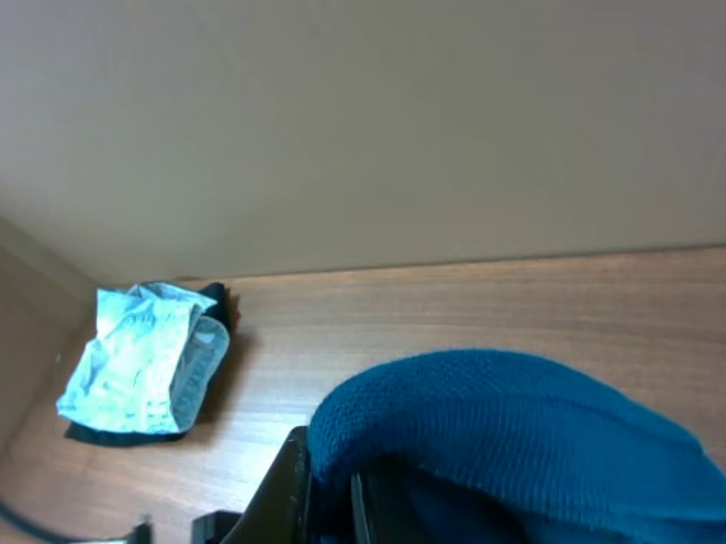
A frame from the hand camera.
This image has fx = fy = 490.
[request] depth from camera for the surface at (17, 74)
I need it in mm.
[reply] 529 millimetres
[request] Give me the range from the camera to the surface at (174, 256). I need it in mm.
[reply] 866 millimetres
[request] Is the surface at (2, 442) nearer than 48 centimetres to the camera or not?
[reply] no
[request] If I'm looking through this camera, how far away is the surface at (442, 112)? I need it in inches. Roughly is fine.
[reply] 18 inches
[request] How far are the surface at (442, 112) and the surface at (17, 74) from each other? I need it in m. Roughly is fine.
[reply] 0.47 metres
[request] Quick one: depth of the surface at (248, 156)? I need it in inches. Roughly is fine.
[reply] 23 inches
